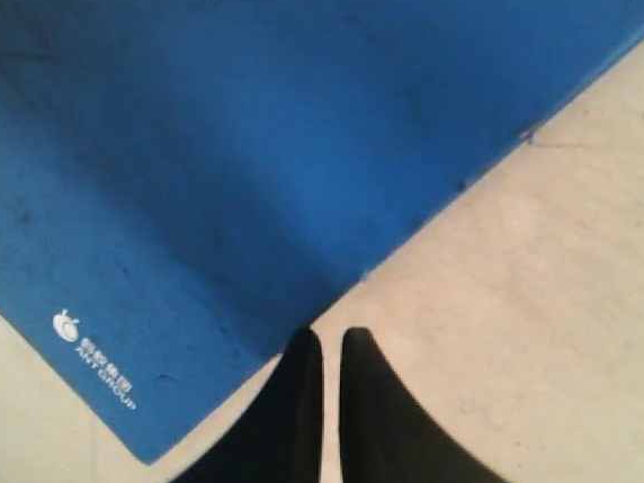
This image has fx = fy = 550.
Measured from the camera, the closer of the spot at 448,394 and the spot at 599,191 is the spot at 599,191.
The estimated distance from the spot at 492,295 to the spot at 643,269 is 0.028m.
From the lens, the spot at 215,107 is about 0.107m away.
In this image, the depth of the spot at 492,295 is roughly 0.116m.
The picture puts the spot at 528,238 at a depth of 0.108m.
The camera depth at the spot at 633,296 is 0.103m.
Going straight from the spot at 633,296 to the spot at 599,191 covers 0.021m.
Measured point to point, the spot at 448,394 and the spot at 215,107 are 0.083m apart.
